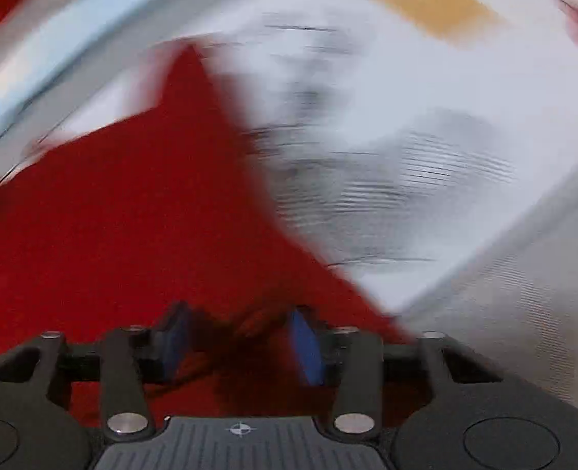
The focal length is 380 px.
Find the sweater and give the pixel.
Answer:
(123, 226)

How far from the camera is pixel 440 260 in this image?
0.167 metres

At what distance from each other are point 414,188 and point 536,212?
0.211 ft

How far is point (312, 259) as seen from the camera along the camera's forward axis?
171mm

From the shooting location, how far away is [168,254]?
17.8 centimetres

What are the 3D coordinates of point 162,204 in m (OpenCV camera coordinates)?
(-0.065, -0.016, 0.191)

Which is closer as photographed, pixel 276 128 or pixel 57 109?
pixel 276 128

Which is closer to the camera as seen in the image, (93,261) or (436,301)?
(436,301)

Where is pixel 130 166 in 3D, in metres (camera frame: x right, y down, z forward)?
(-0.091, -0.039, 0.207)

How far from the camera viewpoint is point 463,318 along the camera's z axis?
0.153 m

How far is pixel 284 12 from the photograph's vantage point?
278 mm

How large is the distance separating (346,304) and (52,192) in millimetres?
196

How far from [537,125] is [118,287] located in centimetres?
23.8

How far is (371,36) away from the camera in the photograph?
9.30 inches

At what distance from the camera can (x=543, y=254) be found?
15.0 centimetres

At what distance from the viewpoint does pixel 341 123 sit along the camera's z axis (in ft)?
0.706

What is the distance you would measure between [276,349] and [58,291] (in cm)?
12.9

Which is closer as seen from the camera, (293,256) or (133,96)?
(293,256)
